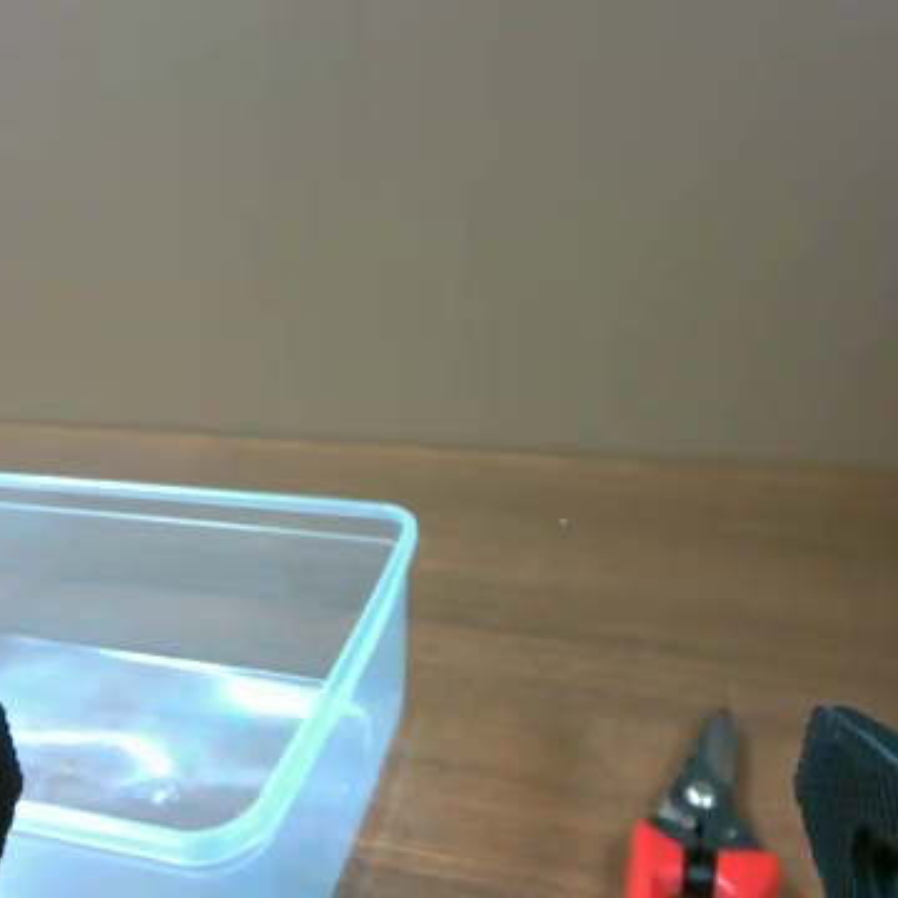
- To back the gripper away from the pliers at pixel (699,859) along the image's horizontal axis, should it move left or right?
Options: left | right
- left
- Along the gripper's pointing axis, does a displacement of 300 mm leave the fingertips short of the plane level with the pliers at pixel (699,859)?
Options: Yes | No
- No
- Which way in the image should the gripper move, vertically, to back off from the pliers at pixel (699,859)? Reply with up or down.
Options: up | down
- up
